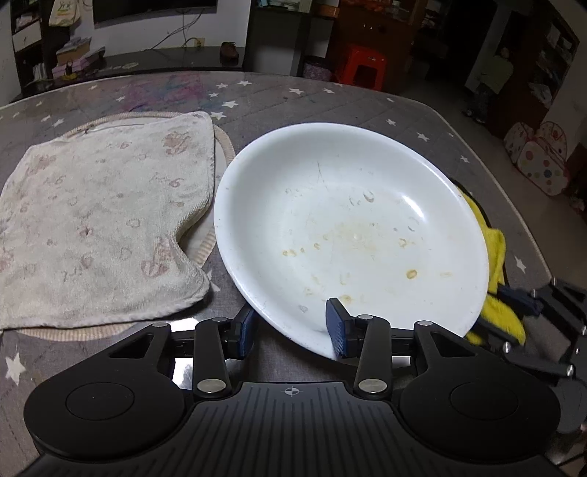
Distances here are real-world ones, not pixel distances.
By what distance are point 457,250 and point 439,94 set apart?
3972 millimetres

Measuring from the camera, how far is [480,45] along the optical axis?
284.6cm

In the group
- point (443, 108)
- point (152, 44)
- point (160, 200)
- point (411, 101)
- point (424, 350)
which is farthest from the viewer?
point (443, 108)

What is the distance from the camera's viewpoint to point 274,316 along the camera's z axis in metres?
0.129

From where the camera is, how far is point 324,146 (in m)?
0.224

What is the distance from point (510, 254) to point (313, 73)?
1.842 meters

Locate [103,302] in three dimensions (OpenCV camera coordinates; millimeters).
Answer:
(-134, 43, 158)

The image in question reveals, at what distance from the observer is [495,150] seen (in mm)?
2310

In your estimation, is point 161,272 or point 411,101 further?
point 411,101

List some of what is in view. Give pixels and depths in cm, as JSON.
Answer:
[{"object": "white bowl", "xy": [352, 235], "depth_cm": 20.2}, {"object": "beige towel", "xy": [102, 228], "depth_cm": 19.6}, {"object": "star-patterned counter", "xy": [421, 121], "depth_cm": 44.5}]

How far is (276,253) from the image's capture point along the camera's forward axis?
0.178 metres

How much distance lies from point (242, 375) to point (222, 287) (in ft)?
0.206

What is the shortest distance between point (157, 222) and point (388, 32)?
7.932ft

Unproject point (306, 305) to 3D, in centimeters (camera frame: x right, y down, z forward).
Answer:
(0.9, 3.8, 16.0)

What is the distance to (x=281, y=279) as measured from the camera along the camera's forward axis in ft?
0.544

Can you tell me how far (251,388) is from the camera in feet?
0.203

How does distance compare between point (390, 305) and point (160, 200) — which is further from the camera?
point (160, 200)

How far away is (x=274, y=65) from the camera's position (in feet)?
5.813
